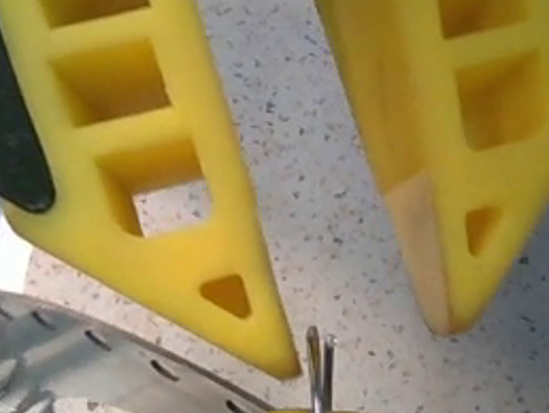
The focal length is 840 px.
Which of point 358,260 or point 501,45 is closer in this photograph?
point 501,45

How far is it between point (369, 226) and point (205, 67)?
0.249 metres

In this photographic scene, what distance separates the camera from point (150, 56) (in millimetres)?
90

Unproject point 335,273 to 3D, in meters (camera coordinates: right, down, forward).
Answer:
(0.024, 0.025, 0.321)

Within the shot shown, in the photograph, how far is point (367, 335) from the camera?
1.019ft

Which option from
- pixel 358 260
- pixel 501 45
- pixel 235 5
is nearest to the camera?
pixel 501 45

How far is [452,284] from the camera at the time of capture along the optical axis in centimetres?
9.9

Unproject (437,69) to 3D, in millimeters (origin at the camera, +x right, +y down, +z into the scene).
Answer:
(18, -15, 92)

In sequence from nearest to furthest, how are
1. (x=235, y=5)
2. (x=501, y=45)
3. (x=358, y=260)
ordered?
(x=501, y=45) → (x=358, y=260) → (x=235, y=5)

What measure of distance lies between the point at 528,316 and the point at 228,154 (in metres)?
0.254

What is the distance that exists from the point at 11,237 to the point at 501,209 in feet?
0.864

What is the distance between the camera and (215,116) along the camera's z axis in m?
0.090

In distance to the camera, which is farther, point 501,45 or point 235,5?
point 235,5

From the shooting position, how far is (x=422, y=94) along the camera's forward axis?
9.3 cm

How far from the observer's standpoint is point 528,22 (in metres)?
0.093

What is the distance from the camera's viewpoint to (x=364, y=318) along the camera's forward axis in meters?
0.314

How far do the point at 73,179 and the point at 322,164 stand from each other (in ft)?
0.849

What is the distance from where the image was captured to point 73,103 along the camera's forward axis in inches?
3.56

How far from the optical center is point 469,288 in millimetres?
99

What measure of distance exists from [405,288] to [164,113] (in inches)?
9.55

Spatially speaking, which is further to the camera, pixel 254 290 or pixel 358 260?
pixel 358 260

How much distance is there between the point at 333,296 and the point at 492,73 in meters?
0.226

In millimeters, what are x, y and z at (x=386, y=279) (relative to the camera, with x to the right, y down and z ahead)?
(43, 28, 322)
